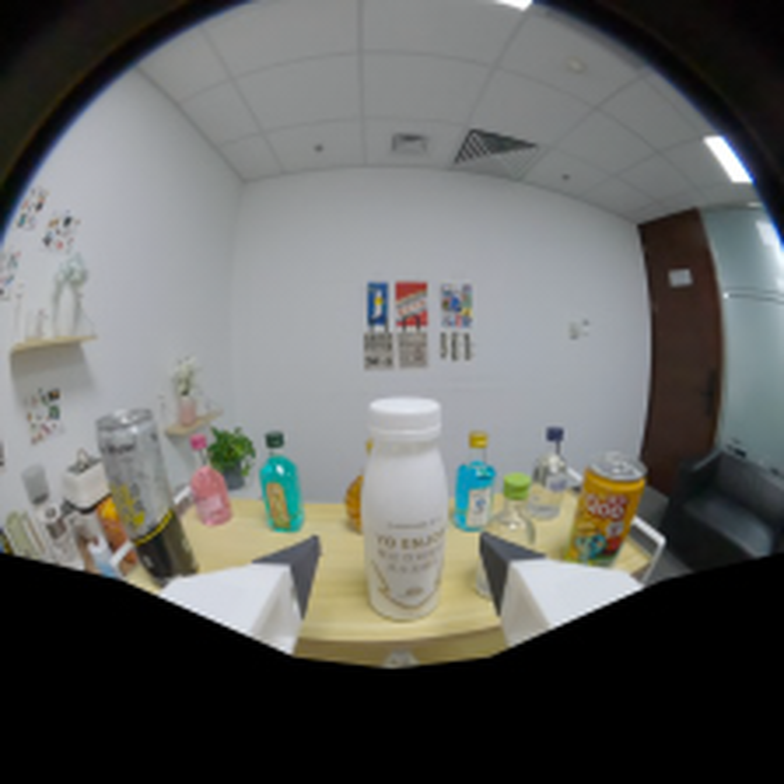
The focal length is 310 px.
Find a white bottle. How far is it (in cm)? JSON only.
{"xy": [404, 509], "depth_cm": 15.2}
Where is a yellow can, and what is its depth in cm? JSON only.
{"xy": [603, 509], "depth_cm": 16.9}
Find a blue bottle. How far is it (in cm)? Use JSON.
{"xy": [281, 484], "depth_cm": 26.4}
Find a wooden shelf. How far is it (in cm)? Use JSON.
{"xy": [334, 533], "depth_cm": 27.6}
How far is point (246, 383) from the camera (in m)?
1.946
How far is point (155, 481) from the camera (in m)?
0.159
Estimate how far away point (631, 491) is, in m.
0.157
